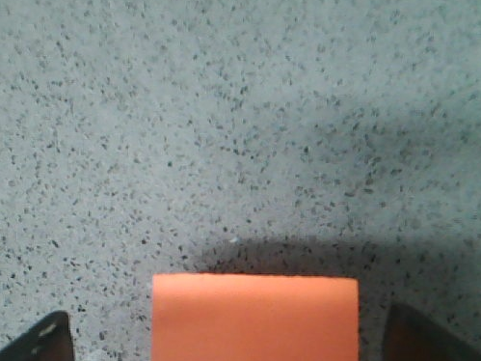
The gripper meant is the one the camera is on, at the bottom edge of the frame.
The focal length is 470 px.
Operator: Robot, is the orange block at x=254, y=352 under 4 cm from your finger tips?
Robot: yes
